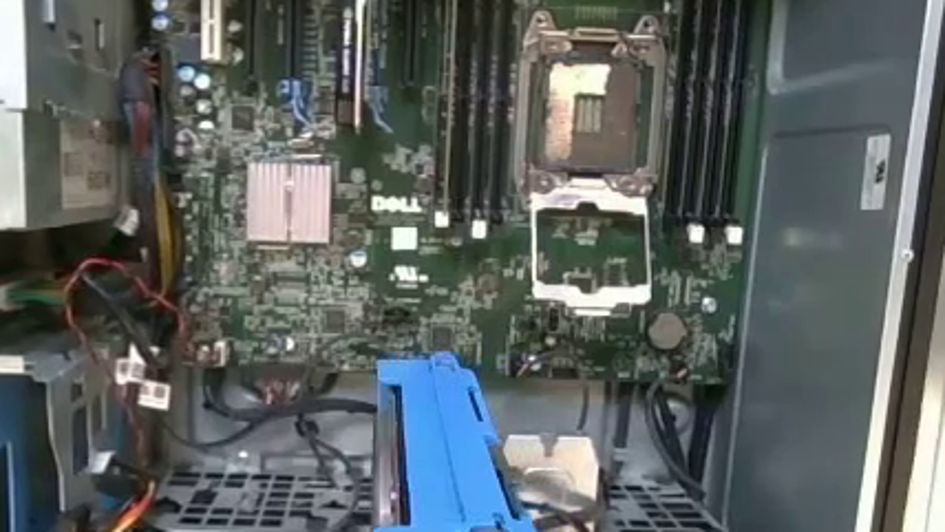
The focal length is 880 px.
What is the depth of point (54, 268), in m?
0.430
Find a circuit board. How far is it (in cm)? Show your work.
Pixel: (356, 177)
Endpoints: (169, 91), (756, 97)
Size in the image = √((756 - 169)² + (97 - 91)²) = 587 px
Physical size ≈ 31.4 cm
Distance = focal length × physical size / size in the image = 880 × 31.4 / 587 = 47.1 cm
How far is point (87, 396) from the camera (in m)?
0.394
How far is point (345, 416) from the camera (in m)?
0.508
